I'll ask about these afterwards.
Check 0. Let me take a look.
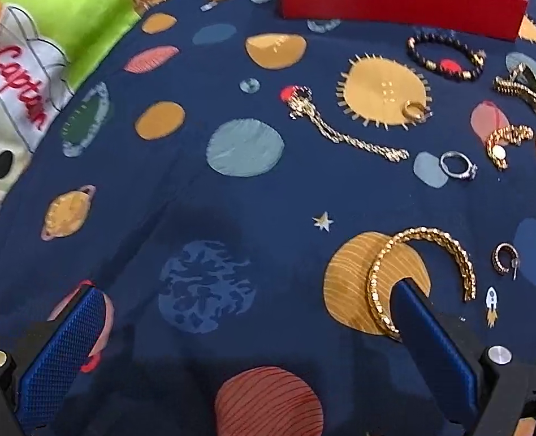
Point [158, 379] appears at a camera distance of 144 mm.
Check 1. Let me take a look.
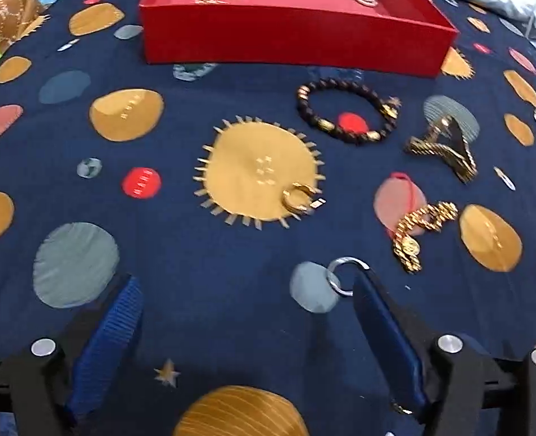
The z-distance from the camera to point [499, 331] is 152 mm.
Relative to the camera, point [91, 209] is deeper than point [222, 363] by 28 mm.
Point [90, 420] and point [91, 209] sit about 105 mm from each other.
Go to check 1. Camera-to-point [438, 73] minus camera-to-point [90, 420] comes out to 137 mm.
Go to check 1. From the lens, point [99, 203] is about 167 mm away.
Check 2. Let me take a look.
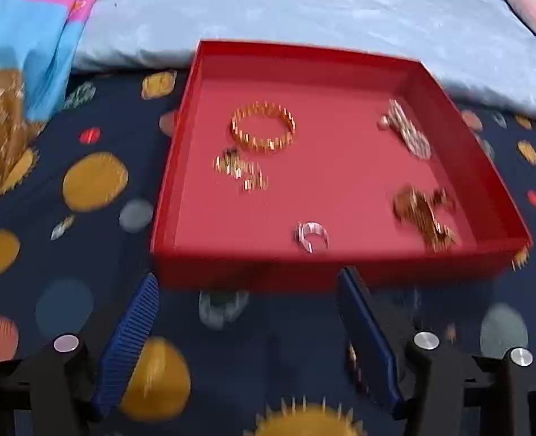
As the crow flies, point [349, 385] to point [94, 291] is 161 mm.
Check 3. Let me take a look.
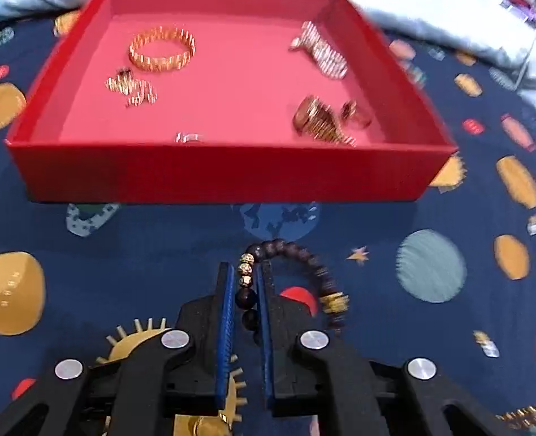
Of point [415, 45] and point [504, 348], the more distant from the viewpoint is point [415, 45].
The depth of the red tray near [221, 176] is 168 mm.
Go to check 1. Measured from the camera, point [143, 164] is 183 mm away.
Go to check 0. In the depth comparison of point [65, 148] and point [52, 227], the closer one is point [52, 227].
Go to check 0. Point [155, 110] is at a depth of 232 mm.
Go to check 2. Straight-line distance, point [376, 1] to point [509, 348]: 558 mm.
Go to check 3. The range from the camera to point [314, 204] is 201 mm.
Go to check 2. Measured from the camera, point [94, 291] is 193 mm away.
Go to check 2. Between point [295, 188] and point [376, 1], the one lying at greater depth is point [376, 1].
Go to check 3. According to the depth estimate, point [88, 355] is 134 mm from the camera.
